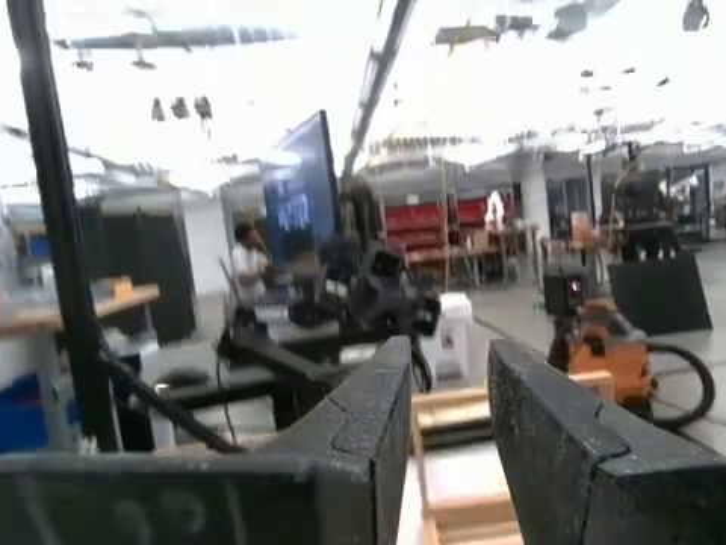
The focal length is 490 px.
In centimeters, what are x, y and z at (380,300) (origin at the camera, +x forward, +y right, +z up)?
(65.0, 2.5, -3.7)

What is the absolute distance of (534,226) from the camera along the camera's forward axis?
5.485 meters

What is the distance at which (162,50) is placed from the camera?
4453 mm

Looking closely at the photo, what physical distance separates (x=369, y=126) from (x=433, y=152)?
2.439 feet

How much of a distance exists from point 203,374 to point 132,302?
2400 mm

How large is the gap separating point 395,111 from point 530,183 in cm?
171.3

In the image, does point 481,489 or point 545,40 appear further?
point 545,40

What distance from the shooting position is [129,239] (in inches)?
167.80

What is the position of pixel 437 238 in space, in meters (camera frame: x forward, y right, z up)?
(5.486, 0.854, 0.381)

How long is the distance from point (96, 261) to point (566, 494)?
14.791 ft

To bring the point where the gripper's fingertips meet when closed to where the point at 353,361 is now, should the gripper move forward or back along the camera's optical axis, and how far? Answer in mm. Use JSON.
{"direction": "forward", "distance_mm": 721}

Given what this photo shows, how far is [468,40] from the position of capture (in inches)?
181.28

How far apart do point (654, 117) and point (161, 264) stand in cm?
530.5

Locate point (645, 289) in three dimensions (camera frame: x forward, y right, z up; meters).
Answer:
(4.694, 2.845, -0.176)

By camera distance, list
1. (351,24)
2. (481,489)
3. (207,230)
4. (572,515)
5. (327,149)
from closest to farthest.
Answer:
(572,515) < (481,489) < (327,149) < (351,24) < (207,230)

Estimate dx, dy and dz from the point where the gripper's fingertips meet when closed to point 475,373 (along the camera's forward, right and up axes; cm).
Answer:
(420.9, 99.5, -88.2)

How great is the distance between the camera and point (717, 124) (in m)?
5.096

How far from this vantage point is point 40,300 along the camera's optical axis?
265.0 cm

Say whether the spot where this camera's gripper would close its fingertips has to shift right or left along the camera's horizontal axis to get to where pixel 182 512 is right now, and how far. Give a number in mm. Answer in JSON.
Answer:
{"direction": "left", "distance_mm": 33}

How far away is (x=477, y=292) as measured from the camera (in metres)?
5.639

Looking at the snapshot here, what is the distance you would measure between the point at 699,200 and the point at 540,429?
644.3 cm

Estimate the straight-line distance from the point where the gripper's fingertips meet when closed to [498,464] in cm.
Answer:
74.6

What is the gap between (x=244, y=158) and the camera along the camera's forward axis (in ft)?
16.219

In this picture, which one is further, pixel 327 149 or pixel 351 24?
pixel 351 24

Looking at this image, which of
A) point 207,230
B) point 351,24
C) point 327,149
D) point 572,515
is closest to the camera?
point 572,515

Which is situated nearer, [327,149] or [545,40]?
[327,149]

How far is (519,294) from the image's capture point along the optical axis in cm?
564.8
